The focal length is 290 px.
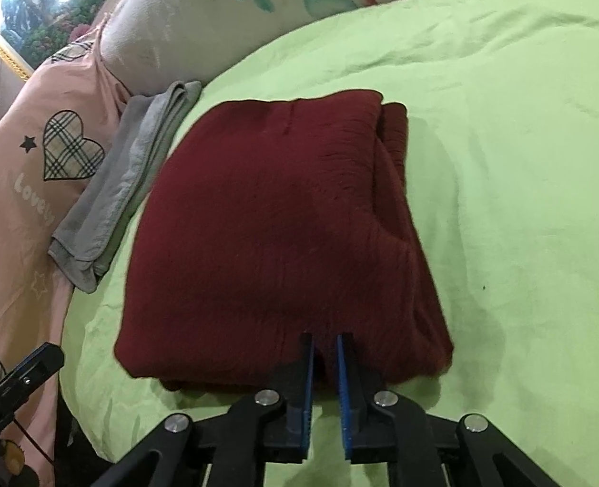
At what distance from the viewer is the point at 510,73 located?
0.570 feet

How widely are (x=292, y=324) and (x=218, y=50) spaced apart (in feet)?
1.917

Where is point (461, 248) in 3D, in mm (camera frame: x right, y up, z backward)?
(87, -1, -143)

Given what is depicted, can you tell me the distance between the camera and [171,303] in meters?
0.151

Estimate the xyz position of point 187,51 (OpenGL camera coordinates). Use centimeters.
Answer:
(-24.3, 40.7, -49.3)

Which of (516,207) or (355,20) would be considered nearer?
(516,207)

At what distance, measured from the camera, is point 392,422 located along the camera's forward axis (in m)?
0.064

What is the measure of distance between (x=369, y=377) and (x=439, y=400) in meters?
0.052

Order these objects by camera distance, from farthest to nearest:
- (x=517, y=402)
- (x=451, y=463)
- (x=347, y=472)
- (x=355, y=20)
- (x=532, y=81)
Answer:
(x=355, y=20) > (x=532, y=81) > (x=347, y=472) > (x=517, y=402) > (x=451, y=463)

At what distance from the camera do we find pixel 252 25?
1.430ft

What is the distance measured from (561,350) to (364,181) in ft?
0.406

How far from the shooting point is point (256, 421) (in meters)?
0.065

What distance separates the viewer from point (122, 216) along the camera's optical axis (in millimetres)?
457

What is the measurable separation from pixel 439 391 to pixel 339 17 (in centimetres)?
51.3

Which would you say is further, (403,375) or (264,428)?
(403,375)

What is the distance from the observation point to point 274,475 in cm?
12.8

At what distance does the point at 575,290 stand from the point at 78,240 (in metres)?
0.687

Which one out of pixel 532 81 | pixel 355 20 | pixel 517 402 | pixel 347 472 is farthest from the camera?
pixel 355 20

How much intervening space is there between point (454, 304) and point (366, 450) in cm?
9.5

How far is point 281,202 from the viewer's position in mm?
147

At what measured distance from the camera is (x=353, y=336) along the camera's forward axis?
0.366 feet

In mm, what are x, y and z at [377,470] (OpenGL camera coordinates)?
(34, -104, -103)

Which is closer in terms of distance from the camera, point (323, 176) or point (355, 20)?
point (323, 176)
